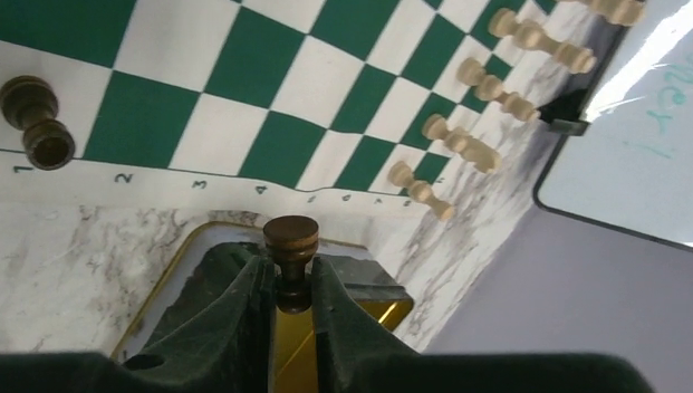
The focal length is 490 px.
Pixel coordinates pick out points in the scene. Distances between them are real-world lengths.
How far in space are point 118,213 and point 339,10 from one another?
12.8cm

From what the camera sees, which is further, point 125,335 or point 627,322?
point 627,322

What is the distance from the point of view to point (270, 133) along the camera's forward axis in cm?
22.7

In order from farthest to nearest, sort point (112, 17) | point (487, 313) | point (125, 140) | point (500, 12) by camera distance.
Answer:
point (487, 313) > point (500, 12) > point (125, 140) > point (112, 17)

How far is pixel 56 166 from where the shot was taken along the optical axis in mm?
135

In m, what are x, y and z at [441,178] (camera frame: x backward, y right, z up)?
(-0.374, 0.071, 0.014)

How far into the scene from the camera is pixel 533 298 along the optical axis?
1.962 ft

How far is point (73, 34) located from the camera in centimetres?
14.4

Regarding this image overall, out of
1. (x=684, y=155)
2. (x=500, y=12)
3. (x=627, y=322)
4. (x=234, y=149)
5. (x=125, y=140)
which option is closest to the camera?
(x=125, y=140)

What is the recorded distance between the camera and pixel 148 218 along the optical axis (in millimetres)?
212

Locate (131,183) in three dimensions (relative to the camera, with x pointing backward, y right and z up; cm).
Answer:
(-19.3, -8.9, 0.5)

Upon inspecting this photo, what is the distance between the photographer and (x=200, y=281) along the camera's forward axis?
22.7cm

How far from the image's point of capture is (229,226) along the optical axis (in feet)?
0.815

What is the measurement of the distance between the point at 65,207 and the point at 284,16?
114 mm

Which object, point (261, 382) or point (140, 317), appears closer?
point (261, 382)

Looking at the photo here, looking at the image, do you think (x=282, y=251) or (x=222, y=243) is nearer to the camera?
(x=282, y=251)

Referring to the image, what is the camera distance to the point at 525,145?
1.462 ft

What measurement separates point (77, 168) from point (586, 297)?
0.545m

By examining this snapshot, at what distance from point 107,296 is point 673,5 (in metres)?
0.400

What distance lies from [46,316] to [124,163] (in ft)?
0.284

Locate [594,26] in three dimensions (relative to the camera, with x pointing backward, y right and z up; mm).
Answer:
(-381, 188, 130)

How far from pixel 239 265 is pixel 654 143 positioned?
1.169 ft

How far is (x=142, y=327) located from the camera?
0.811 feet
